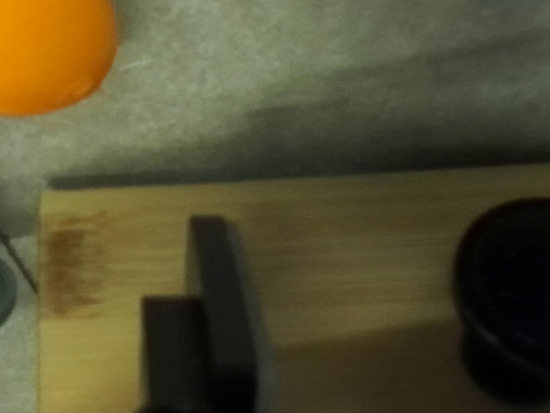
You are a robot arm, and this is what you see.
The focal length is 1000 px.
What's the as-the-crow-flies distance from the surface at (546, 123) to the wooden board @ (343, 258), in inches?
approx. 1.9 inches
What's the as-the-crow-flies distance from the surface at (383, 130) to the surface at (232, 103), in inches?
approx. 1.2 inches
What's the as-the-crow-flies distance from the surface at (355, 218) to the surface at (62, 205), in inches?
approx. 2.0 inches
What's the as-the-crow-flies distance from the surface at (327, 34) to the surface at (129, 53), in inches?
approx. 1.2 inches
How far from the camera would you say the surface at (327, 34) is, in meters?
approx. 0.163 meters
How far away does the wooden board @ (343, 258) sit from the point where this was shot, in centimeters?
approx. 17.4 centimeters
